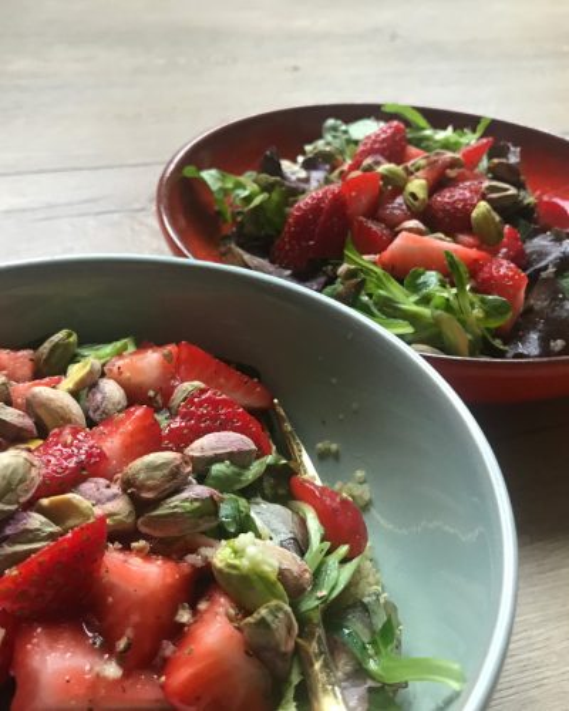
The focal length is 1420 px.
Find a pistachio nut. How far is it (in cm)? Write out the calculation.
Location: (182, 514)
Edge pixels: (138, 529), (219, 498)
Span in the image = √((219 - 138)² + (529 - 498)²) = 87 px
Physical span ≈ 1.9 cm
Distance = focal length · physical span / span in the image = 1420 · 1.9 / 87 = 31.0 cm
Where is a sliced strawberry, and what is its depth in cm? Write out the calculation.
Location: (140, 603)
Edge pixels: (124, 667), (152, 556)
Span in the image = √((152 - 124)² + (667 - 556)²) = 114 px
Physical span ≈ 2.3 cm
Distance = focal length · physical span / span in the image = 1420 · 2.3 / 114 = 28.6 cm
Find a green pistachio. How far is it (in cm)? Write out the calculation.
Location: (155, 475)
Edge pixels: (121, 487), (189, 465)
Span in the image = √((189 - 121)² + (487 - 465)²) = 71 px
Physical span ≈ 1.5 cm
Distance = focal length · physical span / span in the image = 1420 · 1.5 / 71 = 30.0 cm
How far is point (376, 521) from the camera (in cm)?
33.8
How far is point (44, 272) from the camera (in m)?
0.359
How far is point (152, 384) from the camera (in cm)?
34.9
